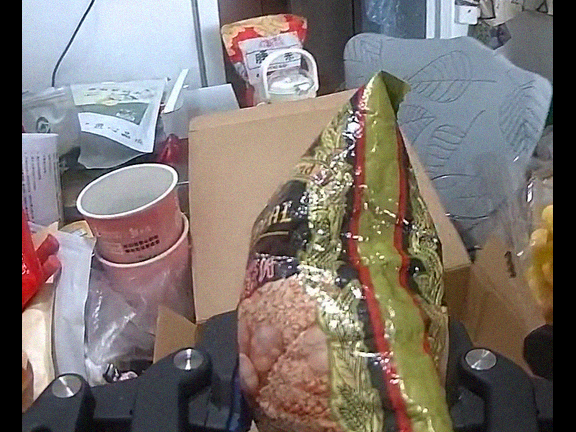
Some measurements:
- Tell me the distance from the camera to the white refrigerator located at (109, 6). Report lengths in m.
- 0.696 m.
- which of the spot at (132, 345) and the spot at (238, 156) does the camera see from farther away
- The spot at (238, 156).
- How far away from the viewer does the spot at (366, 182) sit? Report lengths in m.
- 0.083 m.
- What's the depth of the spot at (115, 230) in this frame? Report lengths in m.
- 0.289 m.
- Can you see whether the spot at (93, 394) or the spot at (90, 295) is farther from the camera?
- The spot at (90, 295).
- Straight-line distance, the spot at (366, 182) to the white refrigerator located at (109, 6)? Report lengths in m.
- 0.824 m.
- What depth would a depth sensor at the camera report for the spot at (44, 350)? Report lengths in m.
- 0.294 m.
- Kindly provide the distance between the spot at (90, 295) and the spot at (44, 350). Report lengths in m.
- 0.080 m.
